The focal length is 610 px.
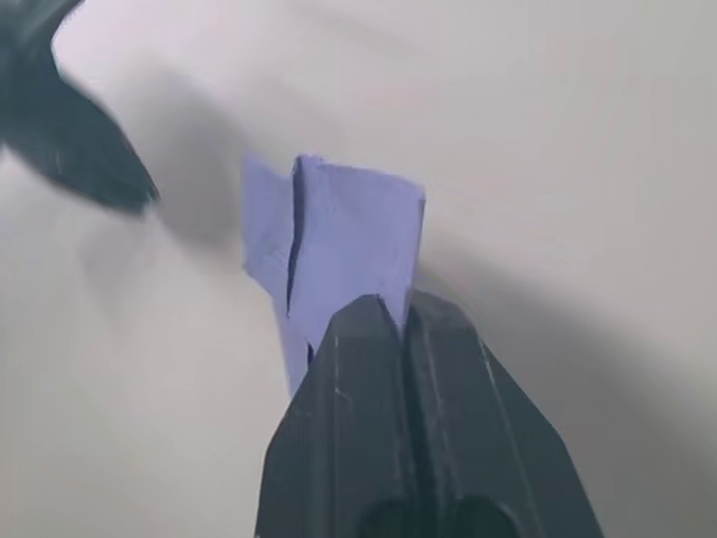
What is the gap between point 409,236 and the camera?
9.5cm

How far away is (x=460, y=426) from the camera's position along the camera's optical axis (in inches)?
2.56

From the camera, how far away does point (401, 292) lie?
90 millimetres

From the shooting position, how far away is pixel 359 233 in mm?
108

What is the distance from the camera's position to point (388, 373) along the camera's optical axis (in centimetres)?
7.2

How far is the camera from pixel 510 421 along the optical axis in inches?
2.62

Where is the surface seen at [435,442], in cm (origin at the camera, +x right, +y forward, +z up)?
(0.8, 6.4, -1.8)

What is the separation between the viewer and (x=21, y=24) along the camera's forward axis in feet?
0.634

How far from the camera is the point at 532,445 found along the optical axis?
0.065 metres

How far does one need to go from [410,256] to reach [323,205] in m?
0.035

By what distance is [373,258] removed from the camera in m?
0.101

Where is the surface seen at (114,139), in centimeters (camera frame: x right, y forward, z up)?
(-9.6, 23.4, 5.1)

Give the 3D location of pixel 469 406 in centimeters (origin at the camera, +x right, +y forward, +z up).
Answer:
(1.2, 6.7, -1.5)

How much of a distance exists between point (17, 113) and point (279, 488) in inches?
7.89
